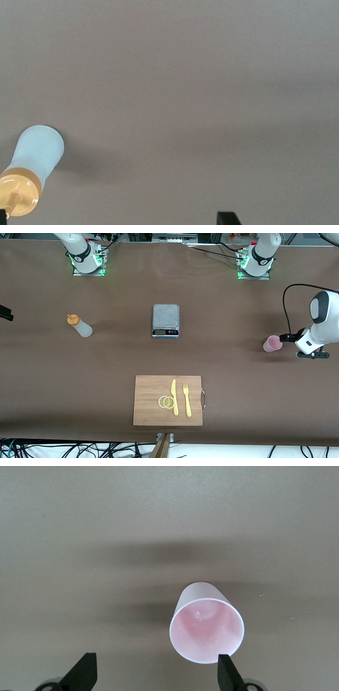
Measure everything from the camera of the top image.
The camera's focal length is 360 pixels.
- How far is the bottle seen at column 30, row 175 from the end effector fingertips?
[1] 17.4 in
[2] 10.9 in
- [2] 10.9 in
